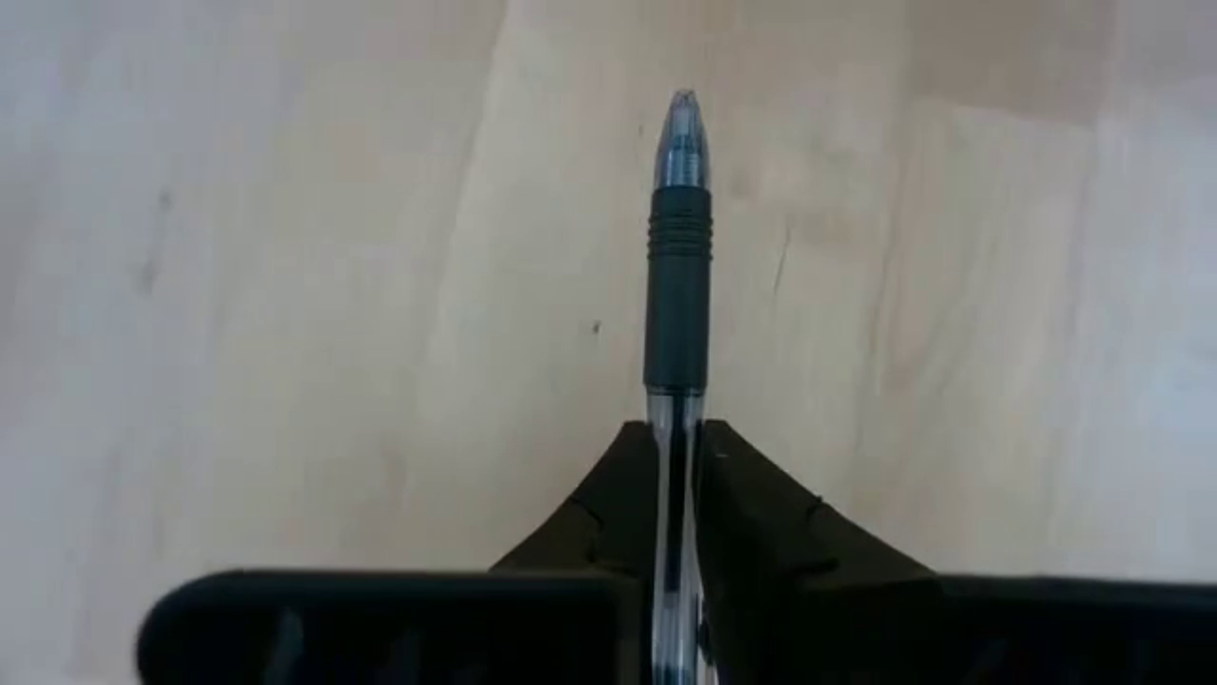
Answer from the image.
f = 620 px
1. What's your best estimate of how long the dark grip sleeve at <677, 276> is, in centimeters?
3.5 centimeters
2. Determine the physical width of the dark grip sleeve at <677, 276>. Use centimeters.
1.0 centimeters
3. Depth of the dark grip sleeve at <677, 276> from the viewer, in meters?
0.105 meters
